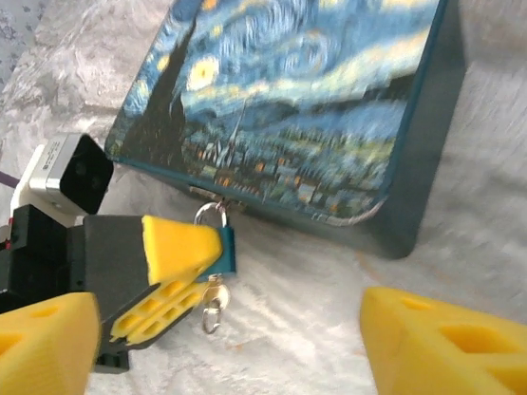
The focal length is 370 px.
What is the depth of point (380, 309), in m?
0.083
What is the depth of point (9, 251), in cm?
16.2
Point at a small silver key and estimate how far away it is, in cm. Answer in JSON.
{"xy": [220, 297], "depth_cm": 22.9}
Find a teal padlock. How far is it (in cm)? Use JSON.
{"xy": [225, 252], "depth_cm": 18.7}
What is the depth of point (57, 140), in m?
0.228
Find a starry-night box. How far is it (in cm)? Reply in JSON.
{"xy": [299, 81], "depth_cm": 16.6}
